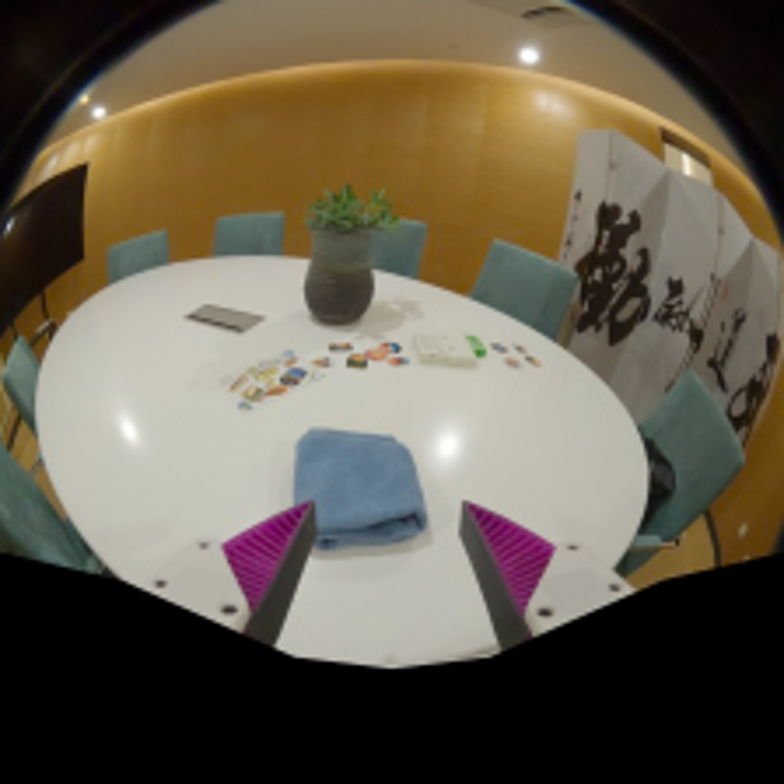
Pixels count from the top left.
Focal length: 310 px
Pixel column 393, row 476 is 2.1 inches above the tabletop.
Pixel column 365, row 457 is 2.1 inches above the tabletop.
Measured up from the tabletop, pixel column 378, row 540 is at 0.8 inches.
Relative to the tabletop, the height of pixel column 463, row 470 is 0.0 inches.
